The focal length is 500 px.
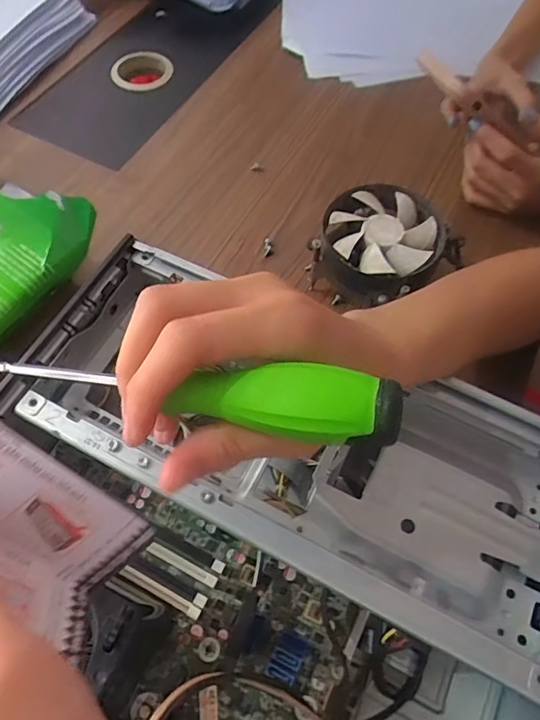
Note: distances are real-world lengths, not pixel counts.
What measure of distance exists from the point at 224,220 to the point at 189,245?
0.138 ft

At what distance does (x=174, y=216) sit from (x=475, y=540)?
376mm

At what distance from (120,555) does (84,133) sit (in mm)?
607

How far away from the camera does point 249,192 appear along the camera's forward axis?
1.655ft

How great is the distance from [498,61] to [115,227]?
1.418 feet

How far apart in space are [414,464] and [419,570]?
0.191 ft

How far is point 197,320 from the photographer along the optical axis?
181 millimetres

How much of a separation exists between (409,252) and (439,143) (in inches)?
8.66

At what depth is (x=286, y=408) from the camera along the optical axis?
0.588 feet

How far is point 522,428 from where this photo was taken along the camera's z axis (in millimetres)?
296

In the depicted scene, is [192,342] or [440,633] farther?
[440,633]

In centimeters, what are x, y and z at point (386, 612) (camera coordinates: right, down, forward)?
(5.8, 12.5, 25.0)

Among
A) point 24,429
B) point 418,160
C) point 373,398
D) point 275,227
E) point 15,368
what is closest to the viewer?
point 373,398

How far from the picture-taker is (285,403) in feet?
0.590

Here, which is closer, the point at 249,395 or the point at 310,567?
the point at 249,395

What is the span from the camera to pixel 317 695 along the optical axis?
302 millimetres

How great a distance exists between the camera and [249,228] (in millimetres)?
481

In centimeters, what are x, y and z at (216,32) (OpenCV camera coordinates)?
(-7.3, -44.9, 69.4)

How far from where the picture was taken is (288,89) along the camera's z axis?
56.1 cm

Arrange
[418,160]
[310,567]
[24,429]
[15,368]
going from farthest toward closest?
[418,160]
[24,429]
[310,567]
[15,368]

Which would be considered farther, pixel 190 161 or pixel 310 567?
pixel 190 161

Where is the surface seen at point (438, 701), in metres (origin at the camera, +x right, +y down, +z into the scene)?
(0.104, 0.211, 0.311)

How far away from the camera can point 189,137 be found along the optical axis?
0.557 metres
